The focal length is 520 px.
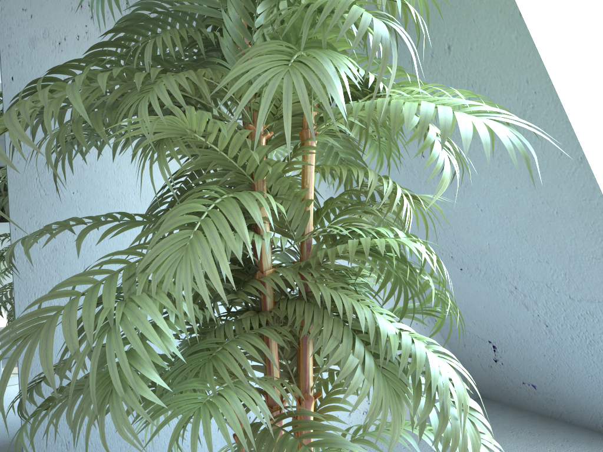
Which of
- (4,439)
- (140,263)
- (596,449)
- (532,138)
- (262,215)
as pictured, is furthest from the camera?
(596,449)

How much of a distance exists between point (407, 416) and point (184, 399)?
212cm

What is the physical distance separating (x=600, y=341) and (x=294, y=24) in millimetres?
1800

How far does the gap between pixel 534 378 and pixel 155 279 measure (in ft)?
7.35

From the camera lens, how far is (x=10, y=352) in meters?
1.69

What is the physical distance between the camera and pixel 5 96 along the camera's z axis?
1.69 meters

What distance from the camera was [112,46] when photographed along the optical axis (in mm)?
1064

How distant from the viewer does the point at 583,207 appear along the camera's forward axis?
161 cm

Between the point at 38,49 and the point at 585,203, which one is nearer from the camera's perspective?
the point at 585,203

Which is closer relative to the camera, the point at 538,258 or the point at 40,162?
the point at 40,162

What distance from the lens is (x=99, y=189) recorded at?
1.84m

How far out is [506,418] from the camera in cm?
258

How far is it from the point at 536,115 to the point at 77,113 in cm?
124

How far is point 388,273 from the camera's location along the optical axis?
3.44ft

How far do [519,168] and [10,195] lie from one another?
164cm

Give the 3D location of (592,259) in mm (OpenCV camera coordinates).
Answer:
(960, 112, 1721)

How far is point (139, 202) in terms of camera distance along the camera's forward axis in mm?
1914

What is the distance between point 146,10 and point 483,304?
71.2 inches

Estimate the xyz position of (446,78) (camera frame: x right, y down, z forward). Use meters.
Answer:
(0.45, -0.46, 1.63)

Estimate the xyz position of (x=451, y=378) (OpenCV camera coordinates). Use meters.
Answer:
(0.21, 0.21, 0.74)

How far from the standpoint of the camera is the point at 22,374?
60 cm

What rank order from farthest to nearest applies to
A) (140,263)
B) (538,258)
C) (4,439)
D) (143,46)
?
1. (538,258)
2. (4,439)
3. (143,46)
4. (140,263)

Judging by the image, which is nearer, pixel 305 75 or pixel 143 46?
pixel 305 75
